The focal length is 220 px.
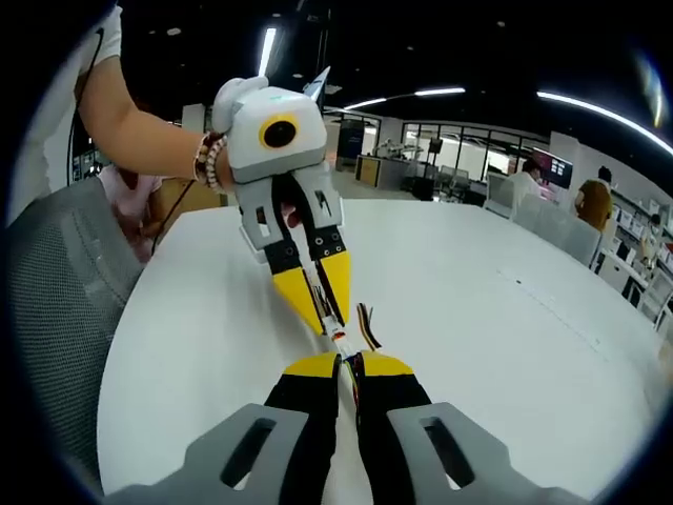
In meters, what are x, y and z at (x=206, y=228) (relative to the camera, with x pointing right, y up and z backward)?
(-0.269, 0.053, -0.375)

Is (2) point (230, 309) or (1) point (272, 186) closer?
(1) point (272, 186)

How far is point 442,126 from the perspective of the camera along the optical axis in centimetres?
471.3

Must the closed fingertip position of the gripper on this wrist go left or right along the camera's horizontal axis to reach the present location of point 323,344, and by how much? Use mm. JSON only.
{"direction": "left", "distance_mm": 29}

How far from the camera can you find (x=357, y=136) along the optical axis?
17.089 feet

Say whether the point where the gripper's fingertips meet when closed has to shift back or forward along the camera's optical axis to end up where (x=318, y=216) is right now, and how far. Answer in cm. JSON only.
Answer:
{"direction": "forward", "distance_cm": 3.1}

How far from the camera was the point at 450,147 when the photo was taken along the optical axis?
4.747 meters

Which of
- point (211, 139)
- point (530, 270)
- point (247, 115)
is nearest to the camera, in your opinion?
point (247, 115)

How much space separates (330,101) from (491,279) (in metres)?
6.173

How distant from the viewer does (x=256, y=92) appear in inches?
4.69

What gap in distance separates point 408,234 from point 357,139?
5.647 meters

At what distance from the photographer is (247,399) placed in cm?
12.5

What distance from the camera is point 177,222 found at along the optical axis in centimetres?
39.5

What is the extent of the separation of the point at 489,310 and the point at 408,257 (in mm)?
159

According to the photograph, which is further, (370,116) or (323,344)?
(370,116)

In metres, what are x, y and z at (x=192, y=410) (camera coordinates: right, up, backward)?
(-0.109, -0.112, -0.102)

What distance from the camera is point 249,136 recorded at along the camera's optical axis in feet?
0.389

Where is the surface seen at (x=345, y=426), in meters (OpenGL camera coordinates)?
(0.001, -0.116, -0.117)

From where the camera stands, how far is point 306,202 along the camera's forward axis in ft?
0.537

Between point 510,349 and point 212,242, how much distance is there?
0.451m

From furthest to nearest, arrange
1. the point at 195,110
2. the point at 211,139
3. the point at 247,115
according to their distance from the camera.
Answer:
the point at 195,110 > the point at 211,139 > the point at 247,115

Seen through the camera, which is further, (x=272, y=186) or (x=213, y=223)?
(x=213, y=223)

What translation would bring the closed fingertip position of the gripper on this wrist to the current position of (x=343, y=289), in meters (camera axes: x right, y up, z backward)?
(-0.011, 0.033, -0.018)

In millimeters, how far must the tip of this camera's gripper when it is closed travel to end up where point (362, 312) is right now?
95

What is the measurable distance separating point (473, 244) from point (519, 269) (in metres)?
0.128

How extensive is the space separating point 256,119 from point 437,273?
0.306 meters

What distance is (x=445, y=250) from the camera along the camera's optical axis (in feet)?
1.294
